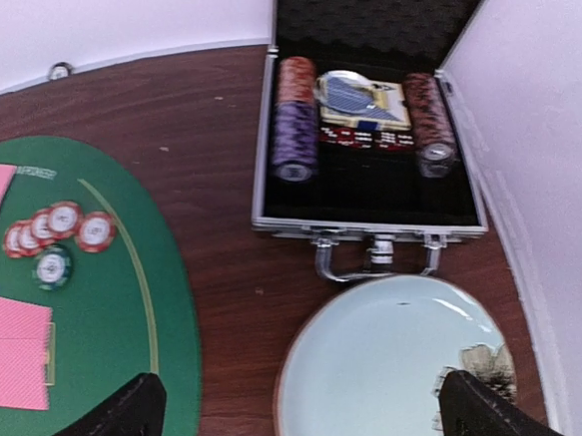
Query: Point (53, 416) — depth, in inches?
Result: ~7.9 in
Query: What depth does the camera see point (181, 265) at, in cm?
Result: ~27.0 cm
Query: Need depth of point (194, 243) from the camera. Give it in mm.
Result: ~282 mm
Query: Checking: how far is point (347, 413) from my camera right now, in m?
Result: ~0.224 m
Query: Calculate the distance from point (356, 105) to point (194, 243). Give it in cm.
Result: ~20.6 cm
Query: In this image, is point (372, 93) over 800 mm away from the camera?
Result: no
